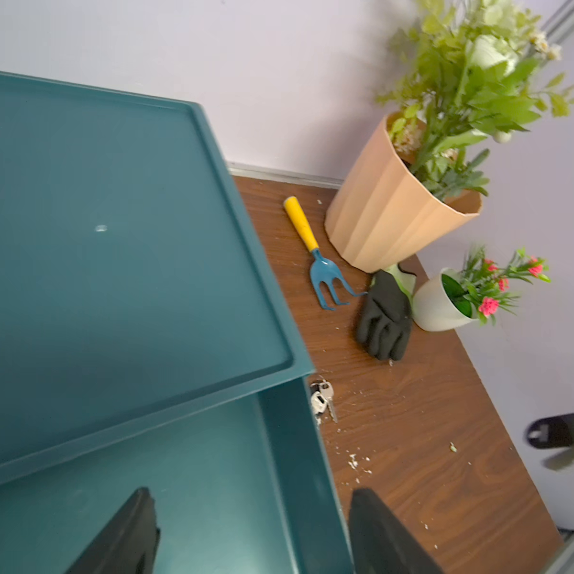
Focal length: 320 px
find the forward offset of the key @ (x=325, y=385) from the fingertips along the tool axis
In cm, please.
30.1

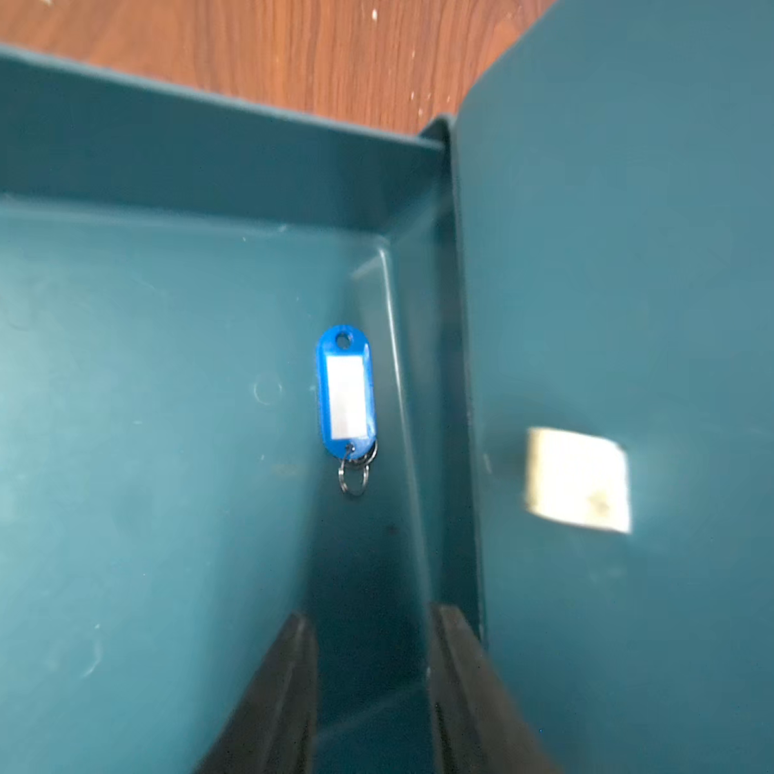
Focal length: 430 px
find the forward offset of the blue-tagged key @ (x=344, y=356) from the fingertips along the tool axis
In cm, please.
11.1

